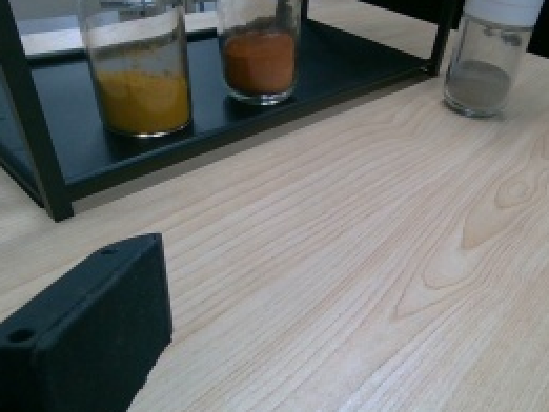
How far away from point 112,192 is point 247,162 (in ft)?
0.29

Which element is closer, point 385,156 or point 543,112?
point 385,156

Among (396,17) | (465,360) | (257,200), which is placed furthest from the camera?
(396,17)

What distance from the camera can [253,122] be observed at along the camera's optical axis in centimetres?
34.8

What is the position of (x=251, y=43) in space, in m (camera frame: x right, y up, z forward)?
(-0.016, 0.123, 0.355)

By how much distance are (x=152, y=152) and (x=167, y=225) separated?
61mm

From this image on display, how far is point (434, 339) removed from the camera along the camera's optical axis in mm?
201

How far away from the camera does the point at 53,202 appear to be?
256 millimetres

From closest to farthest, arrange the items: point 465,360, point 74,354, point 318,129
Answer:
point 74,354 → point 465,360 → point 318,129

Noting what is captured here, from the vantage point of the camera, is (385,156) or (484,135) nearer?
(385,156)

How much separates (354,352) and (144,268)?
0.439 ft

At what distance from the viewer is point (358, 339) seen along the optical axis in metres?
0.20

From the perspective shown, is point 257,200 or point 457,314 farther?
point 257,200

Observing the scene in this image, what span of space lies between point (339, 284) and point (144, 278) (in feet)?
0.51

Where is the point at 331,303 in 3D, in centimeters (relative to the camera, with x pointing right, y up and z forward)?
(2.8, -4.7, 21.7)

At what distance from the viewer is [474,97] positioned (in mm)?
404

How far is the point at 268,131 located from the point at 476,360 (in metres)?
0.24

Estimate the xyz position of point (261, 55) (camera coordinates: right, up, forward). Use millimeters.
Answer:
(-9, 115, 360)

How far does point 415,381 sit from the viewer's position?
183 mm

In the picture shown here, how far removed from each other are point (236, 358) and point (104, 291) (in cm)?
12.7

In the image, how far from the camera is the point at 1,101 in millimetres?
357

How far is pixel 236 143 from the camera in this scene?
0.35 m

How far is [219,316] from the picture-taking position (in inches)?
8.18
